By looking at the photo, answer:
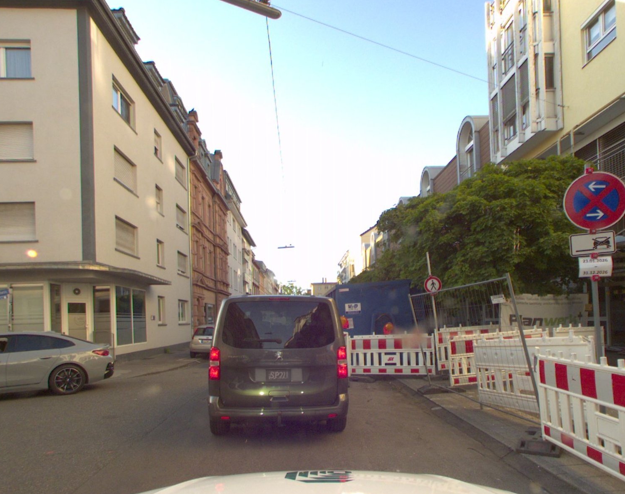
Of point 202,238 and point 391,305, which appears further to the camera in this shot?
point 202,238

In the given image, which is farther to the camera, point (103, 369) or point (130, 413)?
point (103, 369)

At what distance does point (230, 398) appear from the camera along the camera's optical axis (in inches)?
190

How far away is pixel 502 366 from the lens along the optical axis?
18.8 feet

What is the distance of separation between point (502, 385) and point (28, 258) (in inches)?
583

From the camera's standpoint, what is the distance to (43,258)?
1382cm

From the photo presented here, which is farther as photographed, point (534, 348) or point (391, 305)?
point (391, 305)

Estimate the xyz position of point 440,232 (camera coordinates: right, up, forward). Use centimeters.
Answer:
(364, 35, 1186)

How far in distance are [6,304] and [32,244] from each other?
2.15 meters

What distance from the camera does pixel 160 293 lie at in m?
20.4

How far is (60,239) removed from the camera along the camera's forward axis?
14.0 metres

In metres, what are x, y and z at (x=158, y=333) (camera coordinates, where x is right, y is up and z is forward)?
(-7.56, -4.23, 19.61)

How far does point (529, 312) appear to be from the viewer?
31.9 feet

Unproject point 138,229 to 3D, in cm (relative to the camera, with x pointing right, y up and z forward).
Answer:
(-766, 64, 1829)

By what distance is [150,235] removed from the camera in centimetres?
1974

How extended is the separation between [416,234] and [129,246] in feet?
40.9

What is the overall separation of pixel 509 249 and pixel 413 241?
2543mm

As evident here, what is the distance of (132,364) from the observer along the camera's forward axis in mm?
14982

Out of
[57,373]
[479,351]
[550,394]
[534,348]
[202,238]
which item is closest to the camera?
[550,394]

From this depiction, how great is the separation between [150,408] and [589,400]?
647cm

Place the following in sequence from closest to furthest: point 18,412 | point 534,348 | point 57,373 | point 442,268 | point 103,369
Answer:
1. point 534,348
2. point 18,412
3. point 57,373
4. point 103,369
5. point 442,268

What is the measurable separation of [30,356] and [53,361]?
1.43 feet

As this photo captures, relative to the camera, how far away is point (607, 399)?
10.6ft
